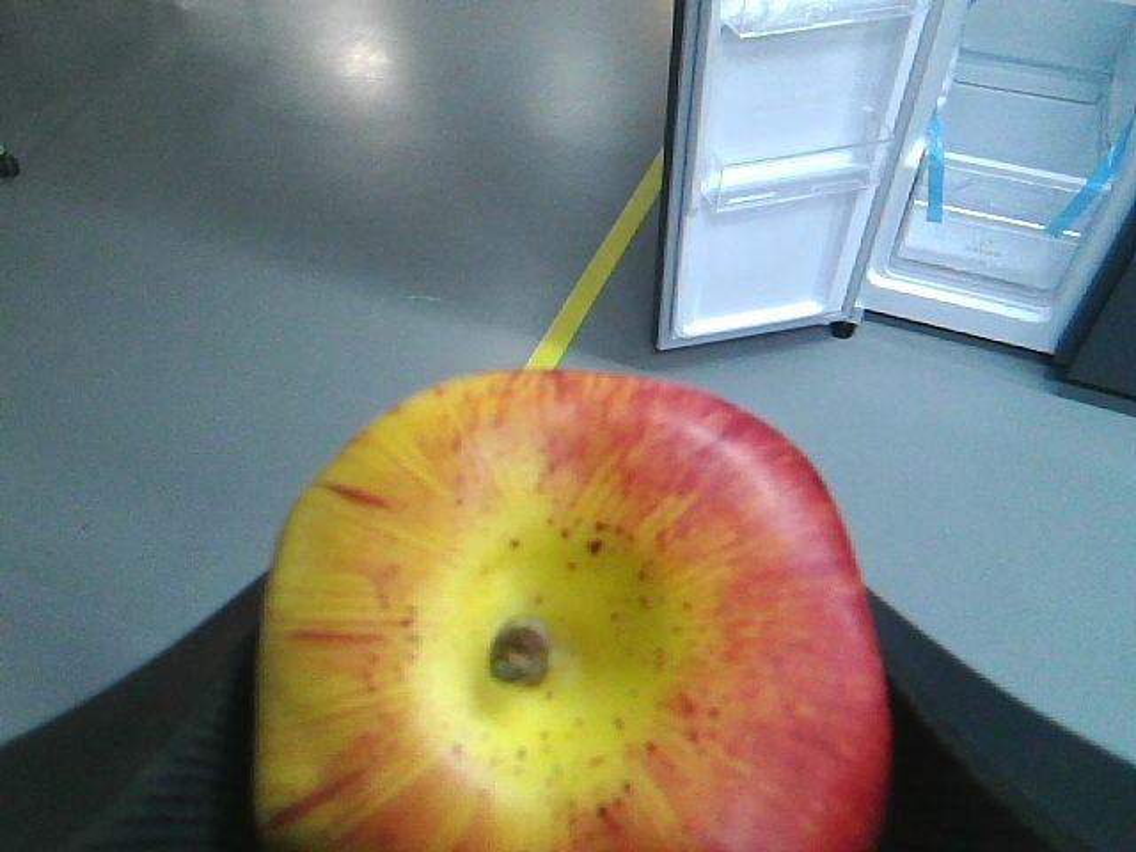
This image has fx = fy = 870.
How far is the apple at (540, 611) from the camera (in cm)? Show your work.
Actual size ≈ 6.1 cm
Edge pixels: (265, 611), (868, 611)
Apparent size = 868 - 265 = 603 px
Depth = focal length · actual size / apparent size = 870 · 6.1 / 603 = 8.8 cm
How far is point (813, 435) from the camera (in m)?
1.561
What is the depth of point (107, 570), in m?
1.425
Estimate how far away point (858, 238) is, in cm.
153.0
